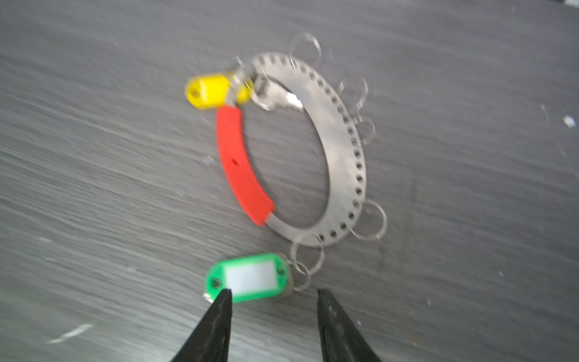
<question>Tell me the coordinates of the green tag in the camera's frame of reference, where the axes are x right, y down, z forward, in cm.</question>
<answer>-1.2, 5.3, 12.1</answer>
<question>Measured from the camera, what are the coordinates of the yellow-tagged key along x right, y down, z forward? Please use cm.</question>
<answer>-5.0, -6.2, 14.3</answer>
